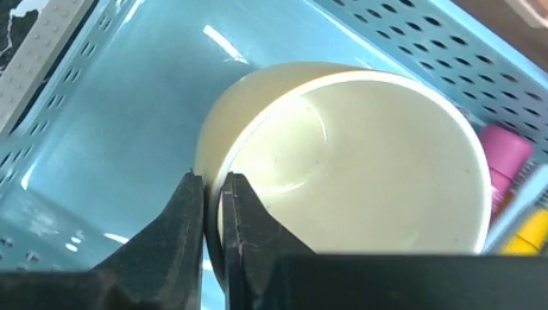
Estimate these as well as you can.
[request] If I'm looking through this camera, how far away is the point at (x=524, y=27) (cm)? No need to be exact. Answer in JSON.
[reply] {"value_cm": 22}
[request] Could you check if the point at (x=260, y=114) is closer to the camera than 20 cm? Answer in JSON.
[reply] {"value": true}
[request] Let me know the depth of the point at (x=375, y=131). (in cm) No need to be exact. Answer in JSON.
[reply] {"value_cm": 18}
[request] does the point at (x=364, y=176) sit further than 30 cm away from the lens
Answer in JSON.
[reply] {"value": false}
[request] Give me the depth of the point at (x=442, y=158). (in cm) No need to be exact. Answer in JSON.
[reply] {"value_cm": 16}
